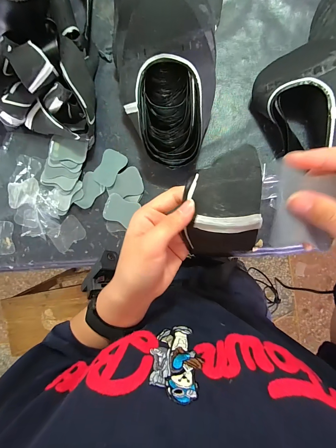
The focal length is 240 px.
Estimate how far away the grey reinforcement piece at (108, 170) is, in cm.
51.0
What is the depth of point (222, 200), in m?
0.199
